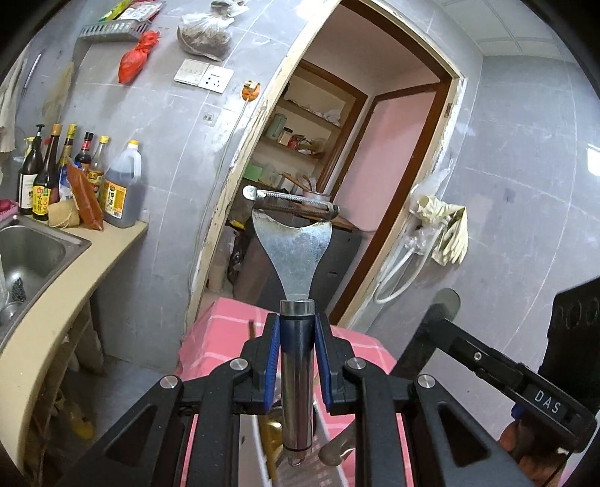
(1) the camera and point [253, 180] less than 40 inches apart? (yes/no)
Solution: No.
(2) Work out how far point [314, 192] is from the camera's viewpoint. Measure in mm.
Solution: 1500 millimetres.
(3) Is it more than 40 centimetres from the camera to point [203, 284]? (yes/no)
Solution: Yes.
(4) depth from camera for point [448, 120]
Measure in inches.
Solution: 29.1 inches.
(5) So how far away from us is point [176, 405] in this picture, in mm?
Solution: 57 millimetres.
